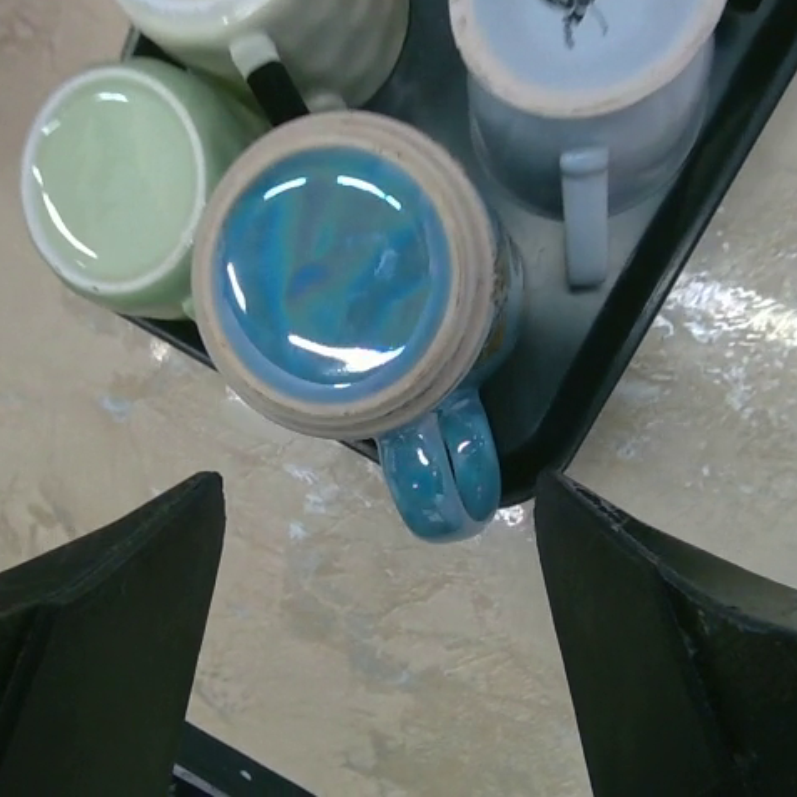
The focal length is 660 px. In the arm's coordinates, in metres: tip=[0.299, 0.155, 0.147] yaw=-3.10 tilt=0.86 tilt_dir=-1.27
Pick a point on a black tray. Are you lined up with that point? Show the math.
Black tray: pixel (545, 396)
Where the gripper would land if lowered vertically: (428, 455)
Offset right in the picture ≈ 0.031 m
Offset up in the picture ≈ 0.015 m
Picture right, in the arm's axes = (cos(yaw), sin(yaw)) = (cos(-3.10), sin(-3.10)) = (-0.999, -0.042)
Picture up, in the arm's axes = (-sin(yaw), cos(yaw)) = (0.042, -0.999)
Move = offset right · picture right + offset up · picture up = 0.031 · (-0.999, -0.042) + 0.015 · (0.042, -0.999) = (-0.030, -0.016) m
Goal = tip + move = (0.299, 0.155) + (-0.030, -0.016) = (0.269, 0.139) m
Distance to move = √((-0.030)² + (-0.016)²) = 0.034 m
Lined up (within 0.02 m)? 0.034 ≥ 0.02, so no
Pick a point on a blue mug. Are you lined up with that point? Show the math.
Blue mug: pixel (356, 274)
Where the gripper would land if lowered vertically: (428, 455)
Offset right in the picture ≈ -0.009 m
Offset up in the picture ≈ 0.049 m
Picture right, in the arm's axes = (cos(yaw), sin(yaw)) = (cos(-3.10), sin(-3.10)) = (-0.999, -0.042)
Picture up, in the arm's axes = (-sin(yaw), cos(yaw)) = (0.042, -0.999)
Move = offset right · picture right + offset up · picture up = -0.009 · (-0.999, -0.042) + 0.049 · (0.042, -0.999) = (0.011, -0.049) m
Goal = tip + move = (0.299, 0.155) + (0.011, -0.049) = (0.310, 0.106) m
Distance to move = √(0.011² + (-0.049)²) = 0.050 m
Lined up (within 0.02 m)? 0.050 ≥ 0.02, so no
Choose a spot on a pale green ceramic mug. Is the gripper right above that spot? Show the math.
Pale green ceramic mug: pixel (129, 149)
Where the gripper would land if lowered vertically: (428, 455)
Offset right in the picture ≈ -0.093 m
Offset up in the picture ≈ 0.096 m
Picture right, in the arm's axes = (cos(yaw), sin(yaw)) = (cos(-3.10), sin(-3.10)) = (-0.999, -0.042)
Picture up, in the arm's axes = (-sin(yaw), cos(yaw)) = (0.042, -0.999)
Move = offset right · picture right + offset up · picture up = -0.093 · (-0.999, -0.042) + 0.096 · (0.042, -0.999) = (0.097, -0.092) m
Goal = tip + move = (0.299, 0.155) + (0.097, -0.092) = (0.396, 0.063) m
Distance to move = √(0.097² + (-0.092)²) = 0.134 m
Lined up (within 0.02 m)? 0.134 ≥ 0.02, so no
